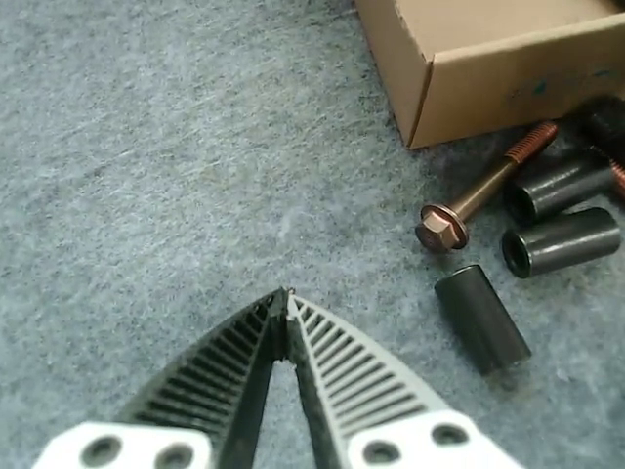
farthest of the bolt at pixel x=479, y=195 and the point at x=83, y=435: bolt at pixel x=479, y=195
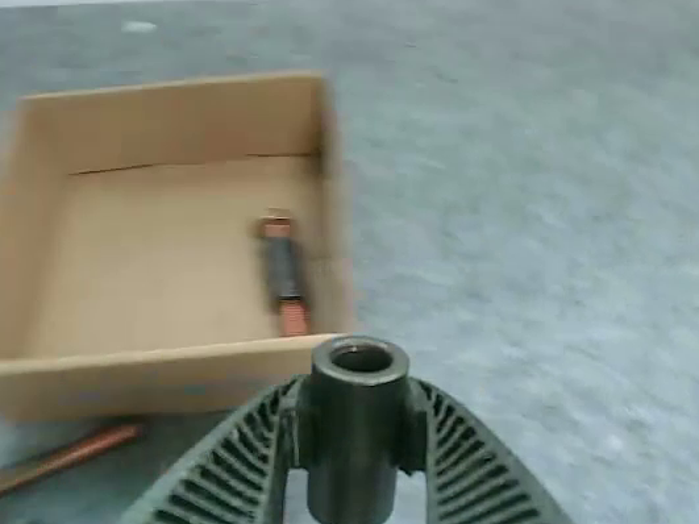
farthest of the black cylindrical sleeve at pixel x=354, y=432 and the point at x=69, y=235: point at x=69, y=235
